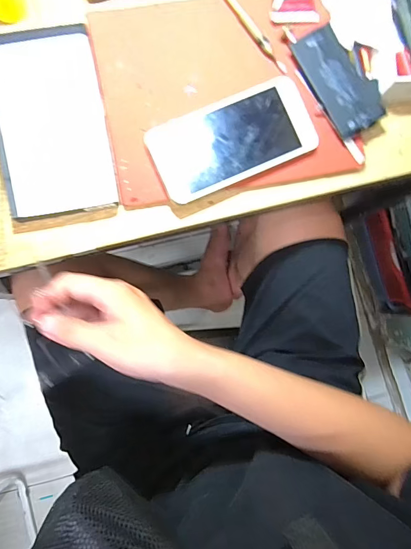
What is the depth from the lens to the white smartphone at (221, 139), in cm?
36.1
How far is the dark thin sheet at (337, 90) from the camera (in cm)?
36.3
